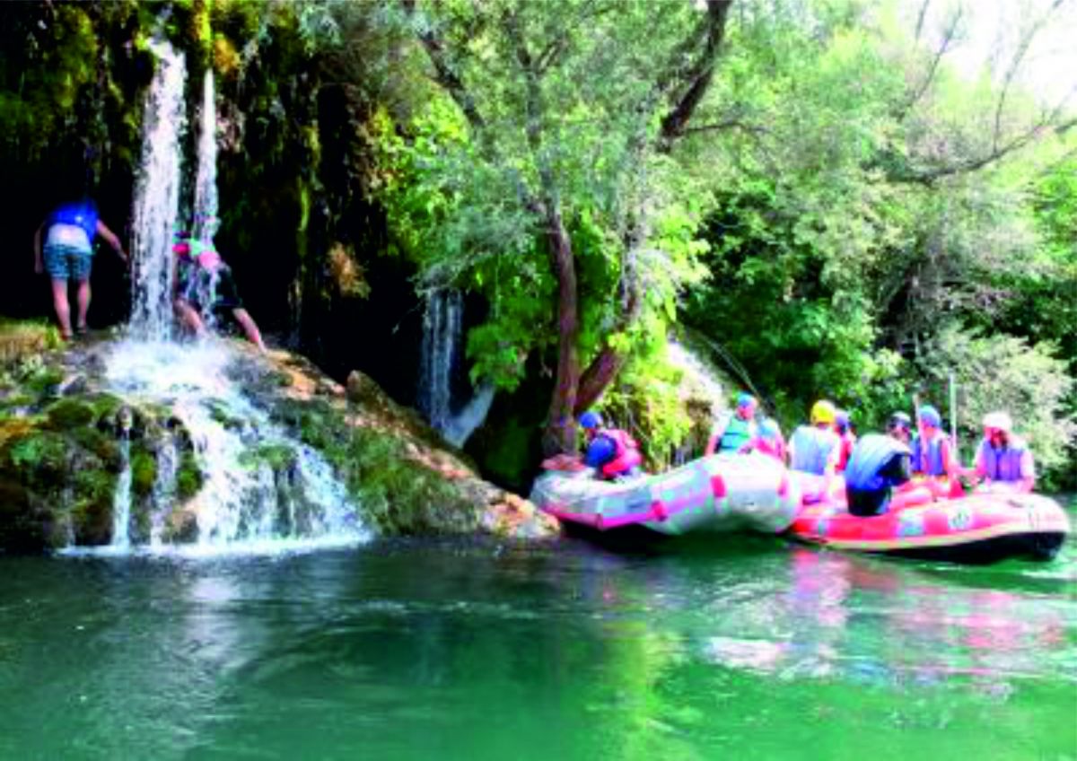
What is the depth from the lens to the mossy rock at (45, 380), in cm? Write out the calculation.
Opposite edges: (22, 378), (63, 378)
Real size across the view ≈ 37.8 cm
Size in the image = 63 - 22 = 41 px
Focal length ≈ 1160 px
Depth = focal length * real size / size in the image = 1160 * 37.8 / 41 = 1069.5 cm
